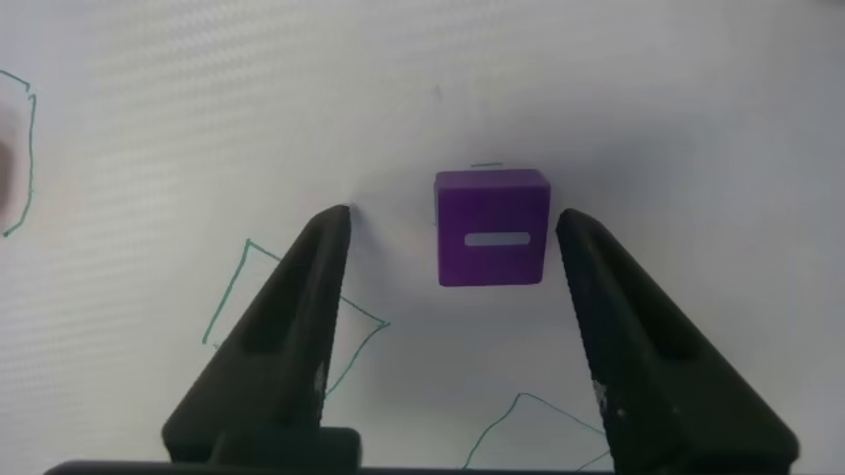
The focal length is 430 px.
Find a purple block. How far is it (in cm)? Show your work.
Location: (491, 202)
Opposite edges: (492, 170), (494, 283)
Apparent size = √((494 - 492)² + (283 - 170)²) = 113 px
Physical size ≈ 3.2 cm
Depth = focal length · physical size / apparent size = 430 · 3.2 / 113 = 12.2 cm
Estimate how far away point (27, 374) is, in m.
0.157
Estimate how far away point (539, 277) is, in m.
0.122
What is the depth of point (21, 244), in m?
0.134
